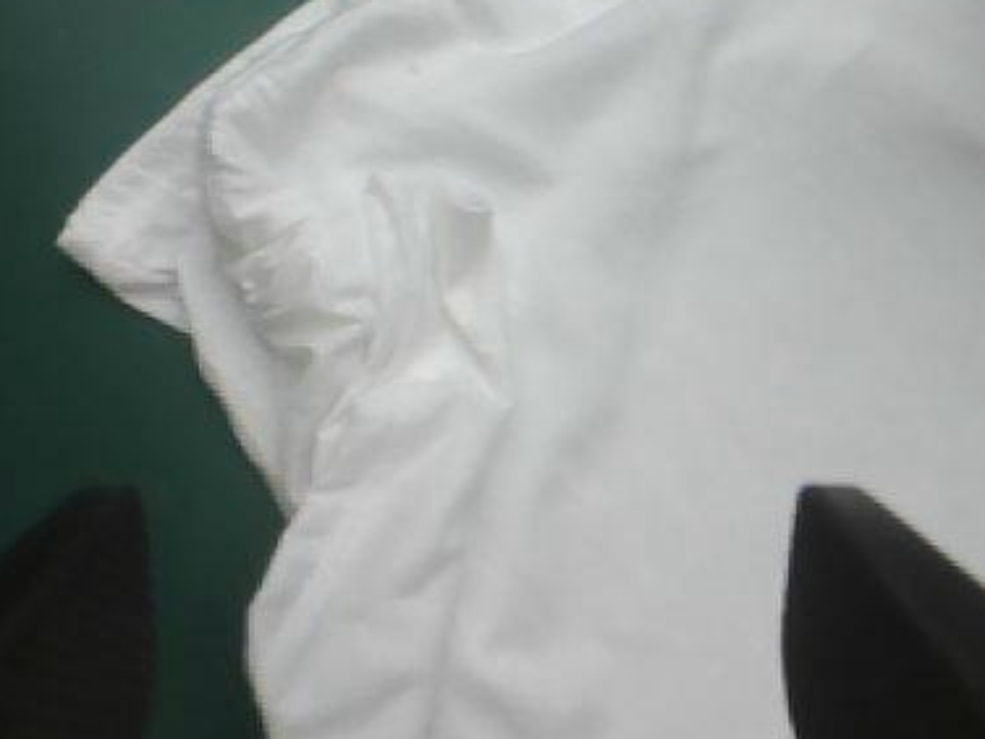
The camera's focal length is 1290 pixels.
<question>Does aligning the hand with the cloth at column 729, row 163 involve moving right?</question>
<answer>Yes</answer>
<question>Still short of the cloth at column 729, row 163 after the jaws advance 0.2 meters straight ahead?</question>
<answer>Yes</answer>
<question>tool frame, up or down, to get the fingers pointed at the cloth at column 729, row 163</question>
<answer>Down</answer>
